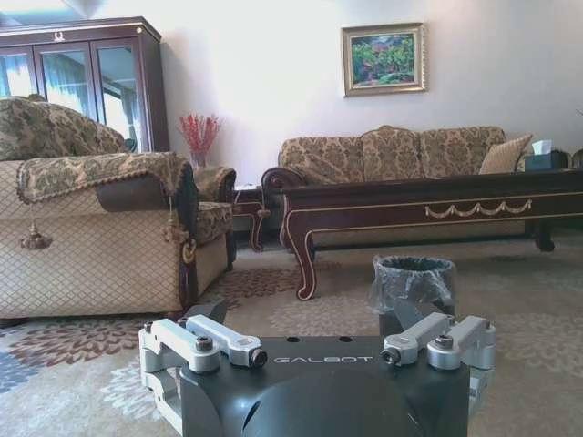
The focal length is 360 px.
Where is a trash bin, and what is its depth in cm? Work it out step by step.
Position in the image: (410, 284)
Endpoints: (369, 294), (454, 298)
Size in pixels = √((454 − 369)² + (298 − 294)²) = 85 px
True size ≈ 24.3 cm
Distance from the camera = focal length × true size ÷ size in pixels = 360 × 24.3 ÷ 85 = 102.9 cm
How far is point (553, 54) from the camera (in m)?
3.44
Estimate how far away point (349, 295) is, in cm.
166.0
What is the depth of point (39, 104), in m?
1.58
